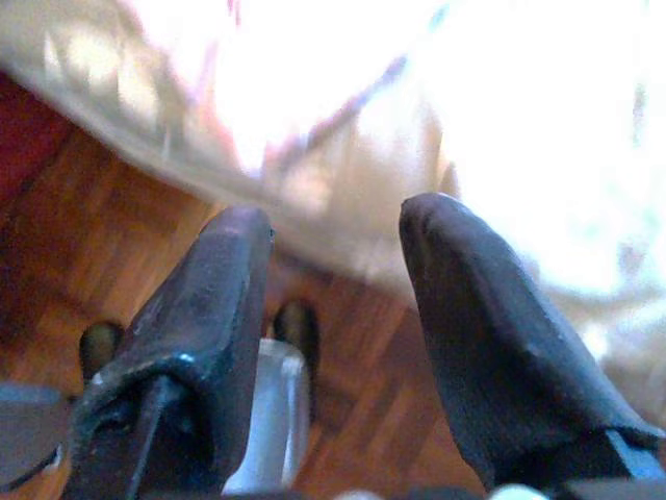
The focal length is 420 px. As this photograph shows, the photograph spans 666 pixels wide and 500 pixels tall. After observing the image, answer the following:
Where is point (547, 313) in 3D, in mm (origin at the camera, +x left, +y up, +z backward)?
(-32, -10, -60)

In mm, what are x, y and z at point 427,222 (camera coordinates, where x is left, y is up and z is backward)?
(-20, 5, -85)

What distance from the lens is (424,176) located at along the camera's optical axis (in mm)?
233

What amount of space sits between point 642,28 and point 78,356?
2.628ft

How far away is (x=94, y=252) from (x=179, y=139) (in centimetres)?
49.6

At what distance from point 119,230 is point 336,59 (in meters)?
0.593

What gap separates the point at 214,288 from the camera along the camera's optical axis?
0.062 m

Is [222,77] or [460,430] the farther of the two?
[222,77]

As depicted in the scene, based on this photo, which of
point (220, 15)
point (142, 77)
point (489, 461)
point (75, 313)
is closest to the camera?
point (489, 461)

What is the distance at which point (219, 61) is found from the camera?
0.749ft

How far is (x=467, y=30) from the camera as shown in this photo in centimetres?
21.0

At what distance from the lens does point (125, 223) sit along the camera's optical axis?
68.1 cm

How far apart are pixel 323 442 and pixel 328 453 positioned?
2.1cm

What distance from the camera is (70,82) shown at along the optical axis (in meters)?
0.277

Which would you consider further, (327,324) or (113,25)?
(327,324)

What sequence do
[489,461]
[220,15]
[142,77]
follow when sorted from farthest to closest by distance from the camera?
1. [142,77]
2. [220,15]
3. [489,461]

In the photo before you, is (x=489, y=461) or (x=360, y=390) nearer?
(x=489, y=461)

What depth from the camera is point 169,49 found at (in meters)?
0.238

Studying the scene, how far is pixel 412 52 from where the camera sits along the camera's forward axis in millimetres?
210

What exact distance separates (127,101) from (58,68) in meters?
0.048

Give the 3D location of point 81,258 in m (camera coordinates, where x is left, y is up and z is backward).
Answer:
(0.413, -0.020, -0.682)

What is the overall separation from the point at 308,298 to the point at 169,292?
633mm

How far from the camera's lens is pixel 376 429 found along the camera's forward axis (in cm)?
68.8
